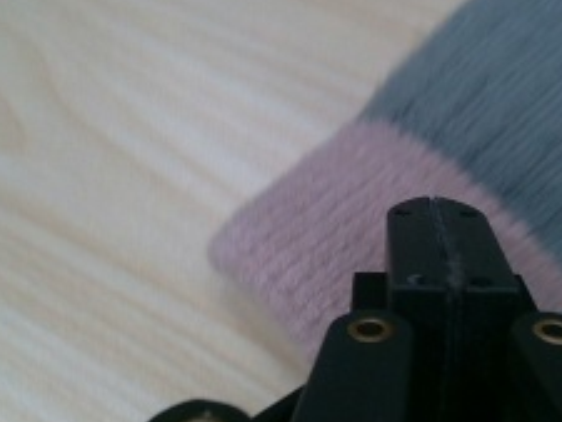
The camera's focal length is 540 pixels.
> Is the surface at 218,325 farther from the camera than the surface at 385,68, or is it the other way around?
surface at 385,68
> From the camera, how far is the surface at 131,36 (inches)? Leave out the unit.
7.2
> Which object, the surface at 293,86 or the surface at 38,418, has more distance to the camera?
surface at 293,86
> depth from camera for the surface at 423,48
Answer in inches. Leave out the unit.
6.4
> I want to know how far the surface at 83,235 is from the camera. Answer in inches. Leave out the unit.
5.9
